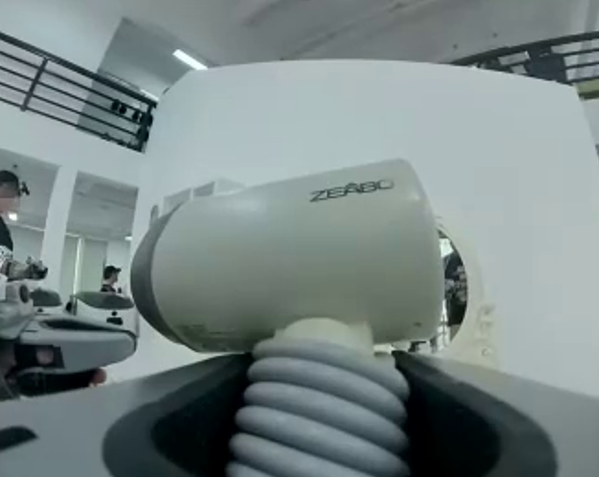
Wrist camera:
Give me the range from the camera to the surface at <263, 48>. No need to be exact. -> Somewhere near 518 cm.
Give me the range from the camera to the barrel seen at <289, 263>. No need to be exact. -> Somewhere near 9 cm.
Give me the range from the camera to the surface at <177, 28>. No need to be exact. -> Somewhere near 380 cm.
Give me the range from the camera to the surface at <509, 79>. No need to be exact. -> Somewhere near 93 cm.
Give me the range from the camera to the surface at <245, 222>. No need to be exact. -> Somewhere near 10 cm.
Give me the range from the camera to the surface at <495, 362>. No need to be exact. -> Somewhere near 84 cm.
